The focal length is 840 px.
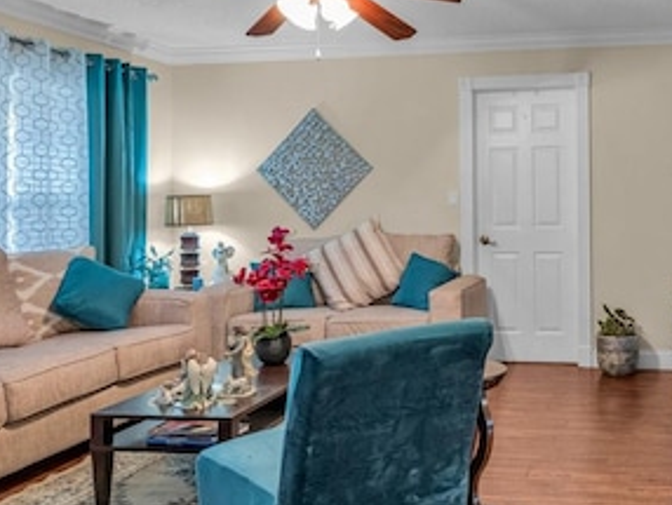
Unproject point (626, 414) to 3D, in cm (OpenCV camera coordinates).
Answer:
(163, 90, 467)

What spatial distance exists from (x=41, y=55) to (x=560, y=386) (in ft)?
12.8

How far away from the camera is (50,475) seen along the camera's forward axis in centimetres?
401

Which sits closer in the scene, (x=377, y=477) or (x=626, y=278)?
(x=377, y=477)

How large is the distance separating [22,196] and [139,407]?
235 cm

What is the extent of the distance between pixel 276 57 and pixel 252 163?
87cm

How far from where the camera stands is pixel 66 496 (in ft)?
12.1

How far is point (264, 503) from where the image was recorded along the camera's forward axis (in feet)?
8.00

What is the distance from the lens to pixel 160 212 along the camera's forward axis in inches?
269

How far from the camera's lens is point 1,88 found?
5102 millimetres

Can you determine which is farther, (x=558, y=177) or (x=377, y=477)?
(x=558, y=177)

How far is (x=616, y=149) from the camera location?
5.93 meters

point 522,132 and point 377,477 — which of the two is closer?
point 377,477

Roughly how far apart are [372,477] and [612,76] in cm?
444

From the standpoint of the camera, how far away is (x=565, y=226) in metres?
6.15

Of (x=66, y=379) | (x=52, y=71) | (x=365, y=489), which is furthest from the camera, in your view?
(x=52, y=71)

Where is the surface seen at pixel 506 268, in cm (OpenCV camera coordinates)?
(130, 11, 629)

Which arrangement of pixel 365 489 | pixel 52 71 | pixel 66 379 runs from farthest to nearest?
1. pixel 52 71
2. pixel 66 379
3. pixel 365 489

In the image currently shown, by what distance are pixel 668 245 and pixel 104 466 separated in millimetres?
4184

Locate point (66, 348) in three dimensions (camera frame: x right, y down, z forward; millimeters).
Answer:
(-1284, 445, 4280)

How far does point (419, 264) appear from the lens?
5.89 metres

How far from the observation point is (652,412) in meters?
4.70

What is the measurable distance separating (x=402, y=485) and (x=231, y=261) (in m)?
4.56
